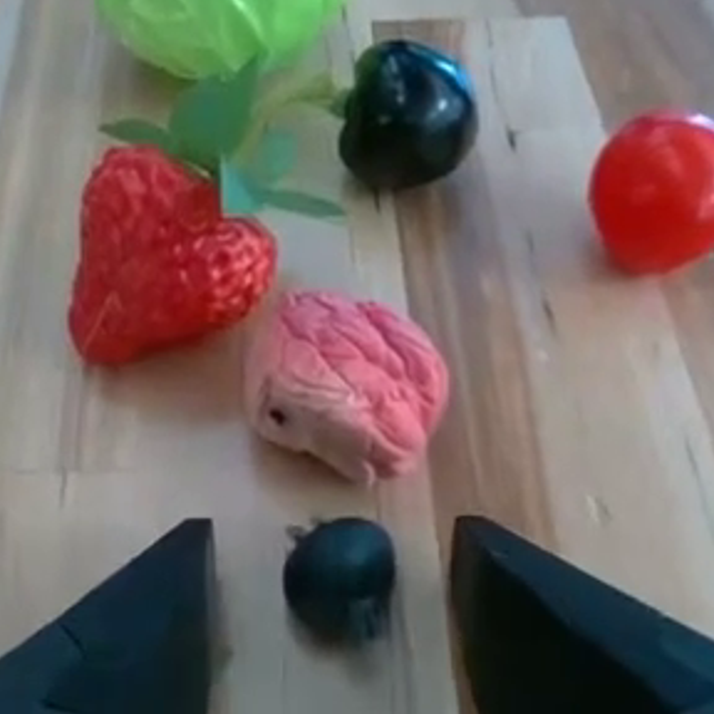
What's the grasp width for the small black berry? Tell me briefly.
1.4 cm, roughly.
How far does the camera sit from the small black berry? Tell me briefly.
That's 10.1 cm.
